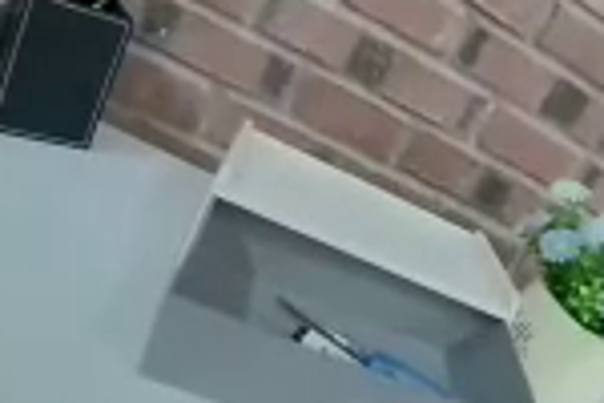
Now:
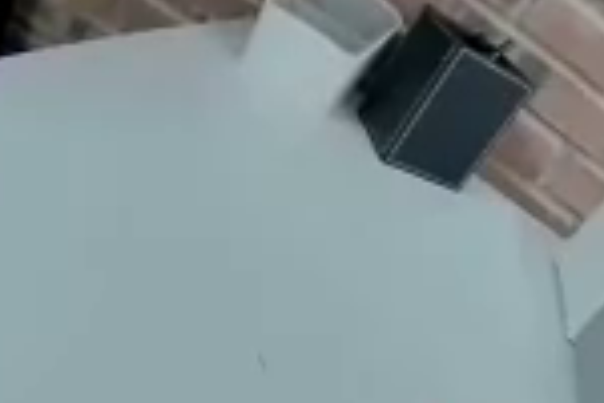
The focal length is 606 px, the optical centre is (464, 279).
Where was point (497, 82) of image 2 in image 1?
[96, 27]
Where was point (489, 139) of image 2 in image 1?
[104, 88]
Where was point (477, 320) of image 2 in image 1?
[36, 261]
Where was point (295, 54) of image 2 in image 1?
out of view
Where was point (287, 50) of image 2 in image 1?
out of view
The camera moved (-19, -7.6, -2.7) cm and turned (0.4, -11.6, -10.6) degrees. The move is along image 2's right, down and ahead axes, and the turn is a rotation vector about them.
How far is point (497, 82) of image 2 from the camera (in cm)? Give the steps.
Same point in image 1: (96, 27)
Lens distortion: too large to triangulate
Estimated depth ≈ 47.8 cm
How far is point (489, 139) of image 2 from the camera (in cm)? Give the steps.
Same point in image 1: (104, 88)
Lens distortion: too large to triangulate
Estimated depth ≈ 51.5 cm
